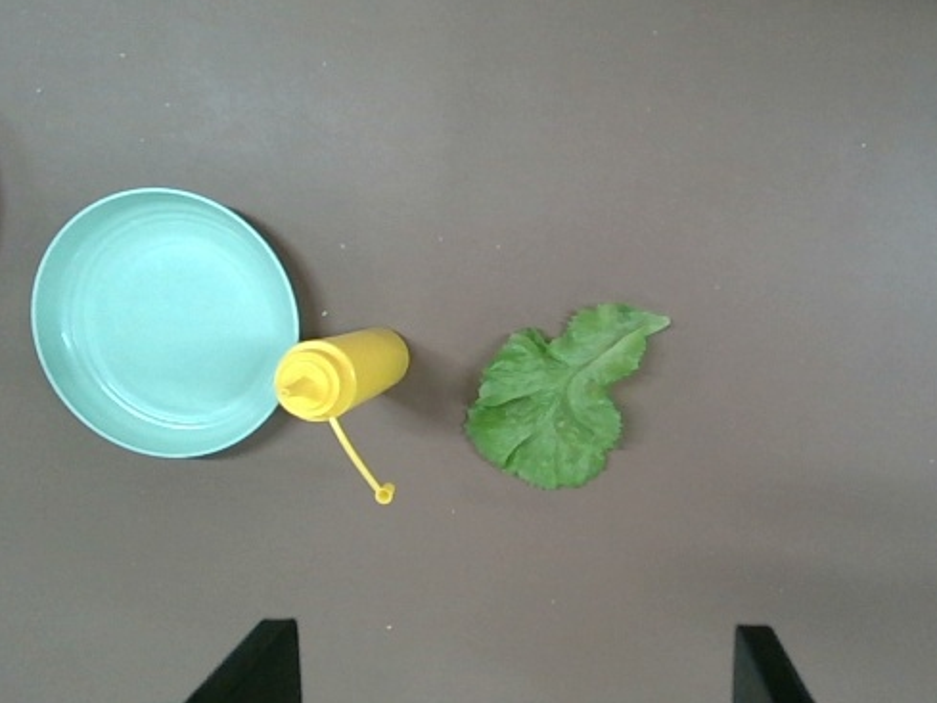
<question>Given the gripper's current pointing direction, how far ahead of the fingertips is the leaf at (543, 420)?</question>
<answer>395mm</answer>
